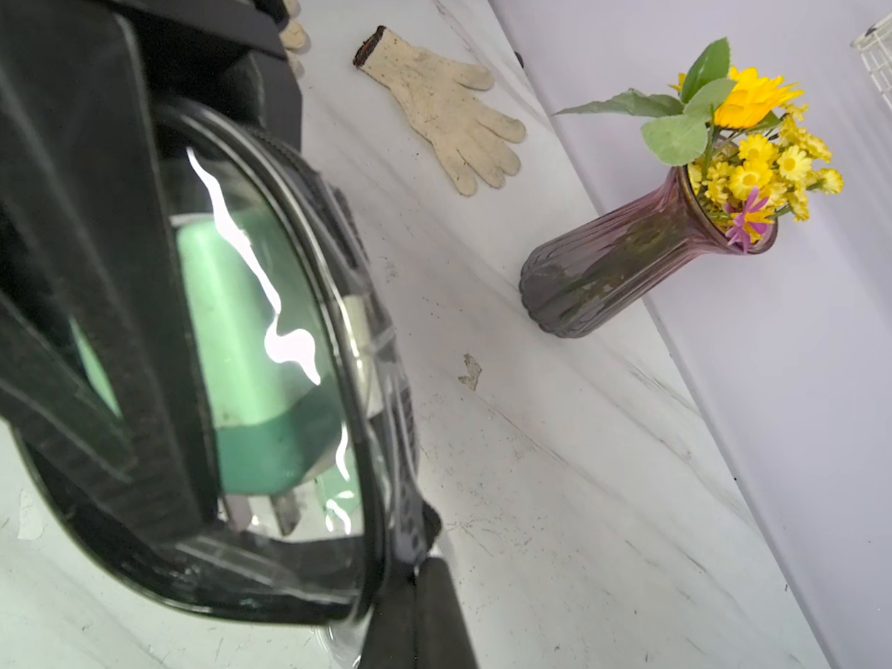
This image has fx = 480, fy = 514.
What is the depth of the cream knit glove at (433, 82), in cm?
53.1
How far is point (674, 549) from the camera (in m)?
0.506
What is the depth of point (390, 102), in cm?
53.9
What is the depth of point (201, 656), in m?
0.323
